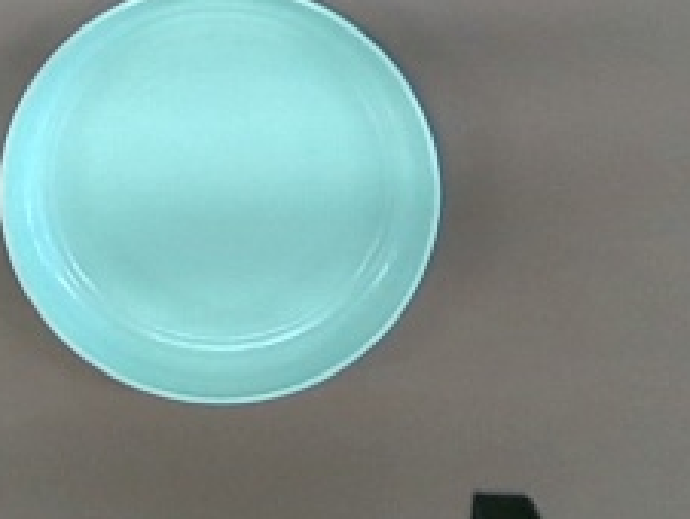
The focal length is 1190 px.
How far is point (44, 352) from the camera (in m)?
0.577
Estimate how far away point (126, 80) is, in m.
0.541
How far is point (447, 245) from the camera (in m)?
0.562
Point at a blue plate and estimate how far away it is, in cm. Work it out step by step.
Location: (221, 178)
Opposite edges: (1, 192), (438, 192)
Span in pixels = 438 - 1 = 437 px
Actual span ≈ 19.7 cm
Depth = focal length · actual span / span in pixels = 1190 · 19.7 / 437 = 53.6 cm
